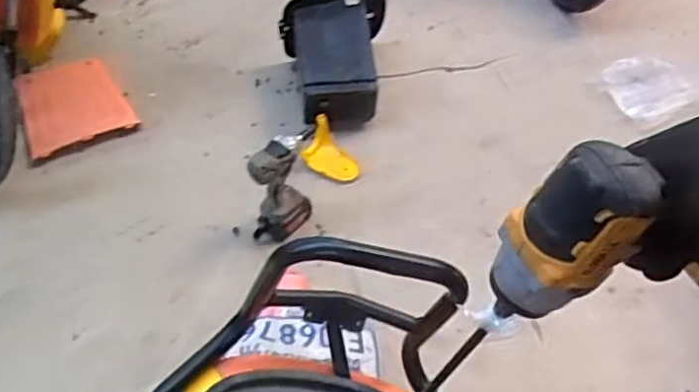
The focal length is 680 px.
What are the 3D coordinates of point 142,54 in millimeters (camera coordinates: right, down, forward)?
(-601, -410, 1920)

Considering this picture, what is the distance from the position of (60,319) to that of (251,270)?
396 millimetres

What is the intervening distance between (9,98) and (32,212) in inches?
11.05

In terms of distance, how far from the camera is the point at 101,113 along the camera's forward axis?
67.95 inches

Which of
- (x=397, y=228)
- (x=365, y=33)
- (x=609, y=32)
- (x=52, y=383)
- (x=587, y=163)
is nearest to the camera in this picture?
(x=587, y=163)

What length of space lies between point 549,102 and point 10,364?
1414 millimetres

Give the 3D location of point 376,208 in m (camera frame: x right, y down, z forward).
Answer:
(0.062, 0.028, 1.599)

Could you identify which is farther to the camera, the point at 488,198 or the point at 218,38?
the point at 218,38

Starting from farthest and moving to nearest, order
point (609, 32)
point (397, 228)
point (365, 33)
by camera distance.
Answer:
1. point (609, 32)
2. point (365, 33)
3. point (397, 228)

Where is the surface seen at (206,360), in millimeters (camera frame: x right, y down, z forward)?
(-132, 151, 628)

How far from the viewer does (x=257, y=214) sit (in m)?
1.539

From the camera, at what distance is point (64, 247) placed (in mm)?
1480

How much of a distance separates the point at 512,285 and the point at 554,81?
1548 mm

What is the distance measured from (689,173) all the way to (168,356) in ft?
3.598

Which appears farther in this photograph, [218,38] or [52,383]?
[218,38]

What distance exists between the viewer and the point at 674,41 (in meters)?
2.013

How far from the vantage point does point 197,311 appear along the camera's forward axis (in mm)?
1382

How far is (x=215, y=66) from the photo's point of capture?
1.897 m

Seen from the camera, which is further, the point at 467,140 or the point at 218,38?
the point at 218,38

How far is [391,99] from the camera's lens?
177.6 centimetres

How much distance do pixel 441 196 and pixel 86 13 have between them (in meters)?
1.278

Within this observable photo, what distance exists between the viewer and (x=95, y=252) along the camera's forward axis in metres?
1.476

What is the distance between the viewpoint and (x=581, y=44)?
6.530 feet
